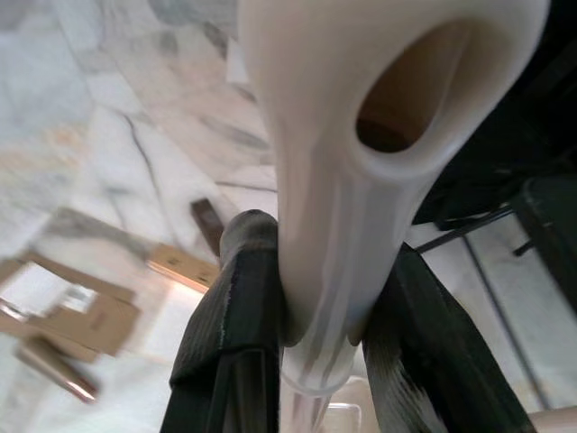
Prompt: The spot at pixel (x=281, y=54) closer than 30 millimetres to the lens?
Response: no

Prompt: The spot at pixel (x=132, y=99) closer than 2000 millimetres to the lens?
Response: yes

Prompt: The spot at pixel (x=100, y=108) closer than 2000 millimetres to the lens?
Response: yes

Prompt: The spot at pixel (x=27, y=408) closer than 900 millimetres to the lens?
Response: yes

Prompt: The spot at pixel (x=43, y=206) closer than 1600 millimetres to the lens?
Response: yes

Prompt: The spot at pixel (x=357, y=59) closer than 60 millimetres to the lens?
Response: yes

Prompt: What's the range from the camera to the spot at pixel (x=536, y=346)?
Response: roughly 879 millimetres

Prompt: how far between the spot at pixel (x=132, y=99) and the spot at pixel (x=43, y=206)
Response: roughly 361 millimetres

